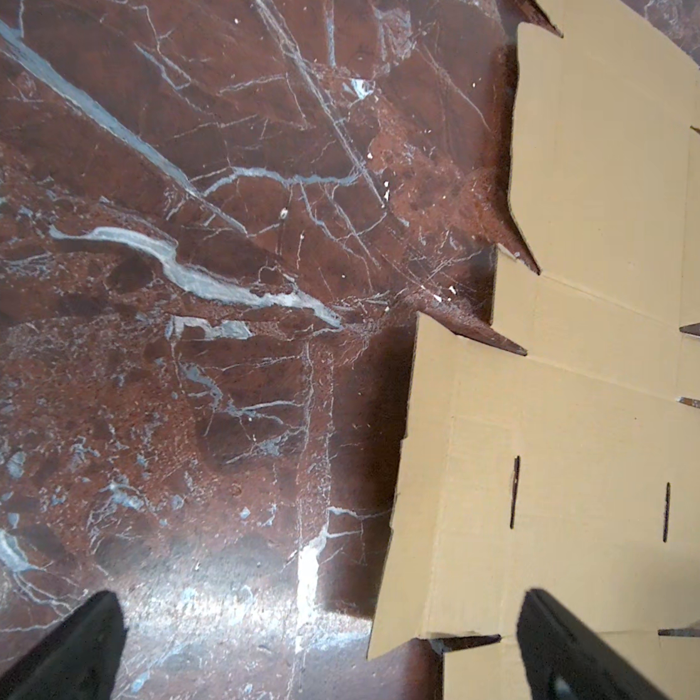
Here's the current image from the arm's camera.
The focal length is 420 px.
Side of the cardboard box at (579, 487) with respect to the end effector: left or right?
A. right
B. left
A.

